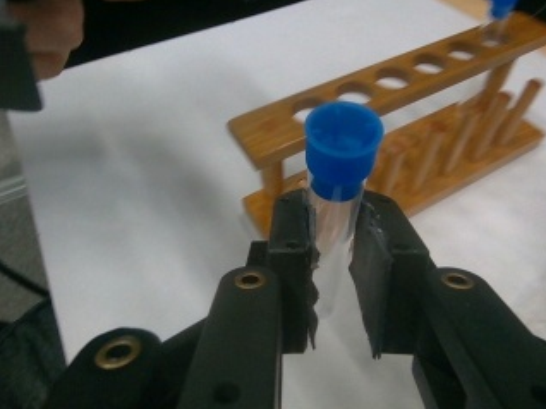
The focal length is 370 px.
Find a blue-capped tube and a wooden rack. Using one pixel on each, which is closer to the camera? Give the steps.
Blue-capped tube: pixel (344, 129), depth ~ 6.7 cm
Wooden rack: pixel (418, 172), depth ~ 24.1 cm
Depths: 6.7 < 24.1
Closer to the camera: blue-capped tube
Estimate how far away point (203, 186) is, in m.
0.29
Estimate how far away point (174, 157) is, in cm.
30.8
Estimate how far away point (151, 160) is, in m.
0.31
